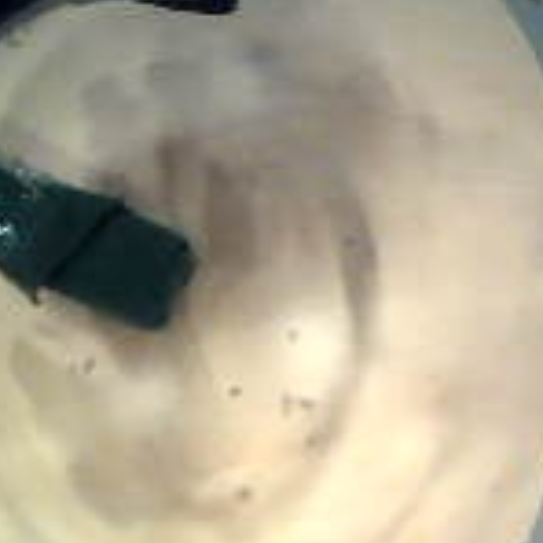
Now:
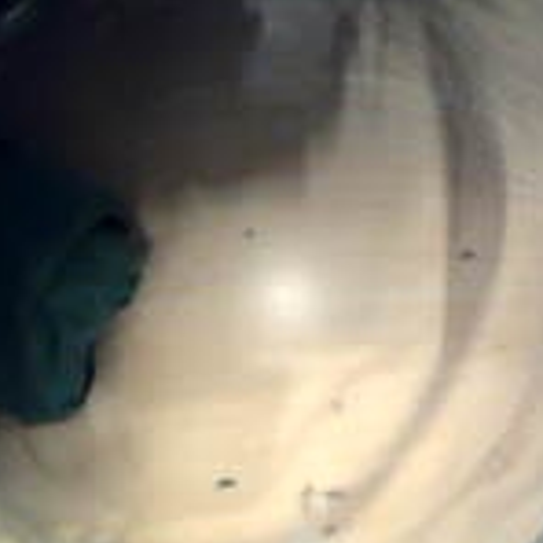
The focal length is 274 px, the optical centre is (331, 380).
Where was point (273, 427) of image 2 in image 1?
[260, 354]
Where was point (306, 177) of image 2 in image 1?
[260, 238]
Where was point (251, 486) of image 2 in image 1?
[252, 396]
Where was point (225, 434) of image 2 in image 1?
[236, 360]
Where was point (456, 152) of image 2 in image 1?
[324, 209]
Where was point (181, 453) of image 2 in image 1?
[214, 373]
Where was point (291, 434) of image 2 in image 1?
[270, 359]
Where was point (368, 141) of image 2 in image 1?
[282, 217]
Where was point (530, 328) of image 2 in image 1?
[404, 287]
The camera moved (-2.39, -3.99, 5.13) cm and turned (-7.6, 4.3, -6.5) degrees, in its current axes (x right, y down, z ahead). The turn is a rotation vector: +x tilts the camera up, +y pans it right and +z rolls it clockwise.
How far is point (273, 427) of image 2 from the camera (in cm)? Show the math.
Match in image 1: (260, 354)
Lens distortion: small
Without the rotation = (260, 354) rotated by (7.6, -4.3, 6.5) degrees = (241, 306)
Shift in y = 306 - 427 = -121 px
Pixels from centre = 306 - 380 = -74 px
Depth = (focal length · move down - pixels from centre · move ahead) / shift = (274 · (-3.99) - (-74) · 5.13) / (-121) = (-1093.26 - (-379.62)) / (-121) = -713.64 / (-121) = 5.9 cm
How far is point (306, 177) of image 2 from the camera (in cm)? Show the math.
Match in image 1: (260, 238)
Lens distortion: too large to triangulate
Depth by eye ≈ 3.6 cm
